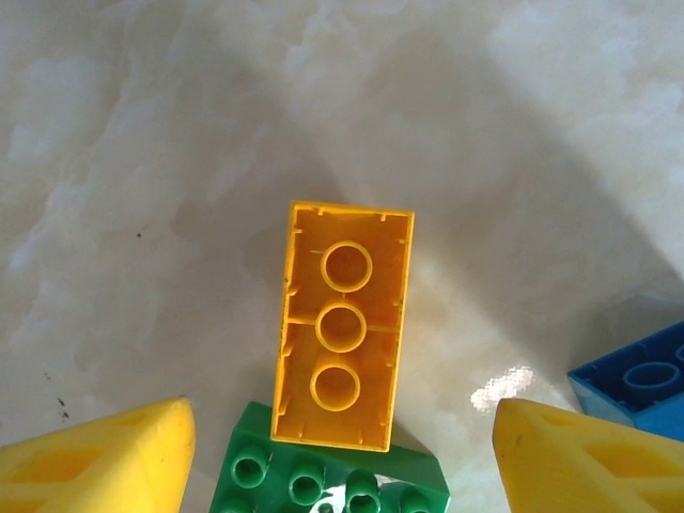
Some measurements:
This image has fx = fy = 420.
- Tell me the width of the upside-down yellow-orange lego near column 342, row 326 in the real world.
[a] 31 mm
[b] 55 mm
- [a]
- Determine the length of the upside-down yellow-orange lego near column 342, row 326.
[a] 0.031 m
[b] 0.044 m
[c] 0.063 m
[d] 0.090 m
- [c]
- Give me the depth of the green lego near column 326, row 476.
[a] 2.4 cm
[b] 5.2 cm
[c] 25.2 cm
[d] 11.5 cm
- [d]
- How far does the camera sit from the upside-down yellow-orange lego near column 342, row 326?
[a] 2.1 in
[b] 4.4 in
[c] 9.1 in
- [b]
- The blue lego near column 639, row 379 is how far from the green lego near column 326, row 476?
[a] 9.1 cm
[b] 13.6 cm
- [a]
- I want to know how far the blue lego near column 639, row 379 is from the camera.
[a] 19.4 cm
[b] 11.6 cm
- [b]
